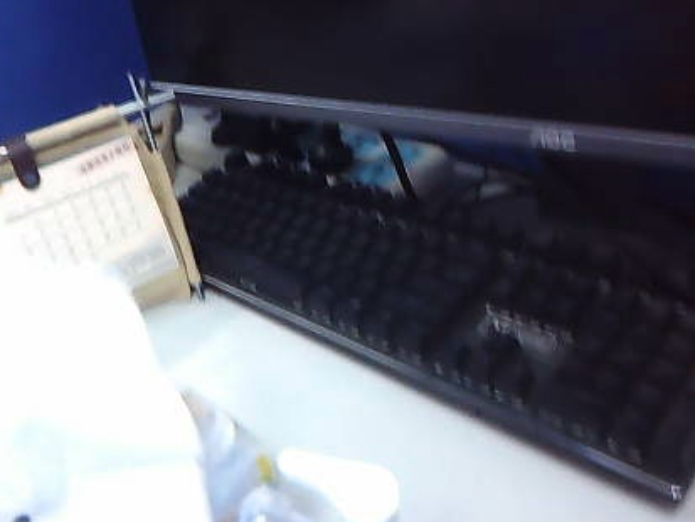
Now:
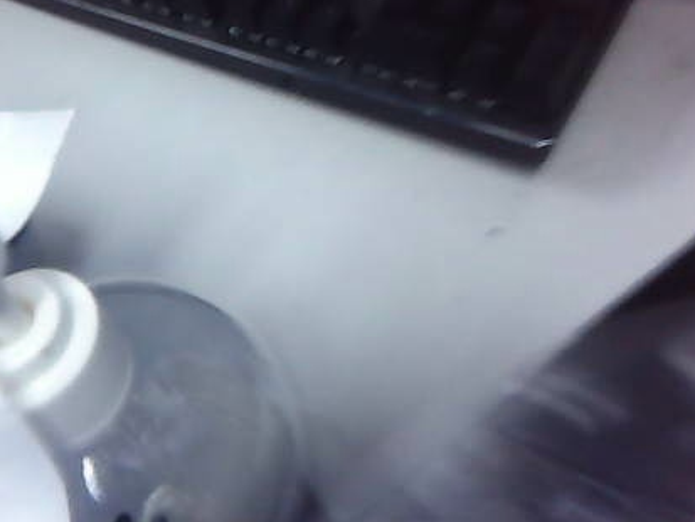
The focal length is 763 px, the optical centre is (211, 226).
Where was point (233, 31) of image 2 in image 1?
[437, 366]
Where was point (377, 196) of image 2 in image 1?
[550, 511]
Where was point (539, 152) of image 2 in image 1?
[673, 499]
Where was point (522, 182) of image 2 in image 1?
[662, 520]
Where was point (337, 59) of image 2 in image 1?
[519, 402]
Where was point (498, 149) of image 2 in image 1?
[645, 489]
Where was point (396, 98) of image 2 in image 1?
[565, 439]
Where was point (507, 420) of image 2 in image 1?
out of view
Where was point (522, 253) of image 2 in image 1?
out of view
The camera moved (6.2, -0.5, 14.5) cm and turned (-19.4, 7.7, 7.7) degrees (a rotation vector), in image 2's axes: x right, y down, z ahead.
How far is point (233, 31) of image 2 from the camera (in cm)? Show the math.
In image 1: (437, 366)
Lens distortion: small
Corrected for the turn = (437, 366) rotated by (19.4, -7.7, -7.7) degrees = (328, 81)
Disparity in x = 328 - 233 = 95 px
Pixels from centre = 328 - 211 = 117 px
Depth = (focal length * move right - pixels from centre * move ahead) / disparity = (763 * 6.2 - 117 * 14.5) / 95 = (4730.6 - 1696.5) / 95 = 3034.1 / 95 = 31.9 cm
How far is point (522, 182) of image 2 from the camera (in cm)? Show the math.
In image 1: (662, 520)
Lens distortion: small
Corrected for the turn = (662, 520) rotated by (19.4, -7.7, -7.7) degrees = (528, 191)
Disparity in y = 191 - 182 = 9 px, too small to triangulate
Depth by eye ≈ 28.3 cm
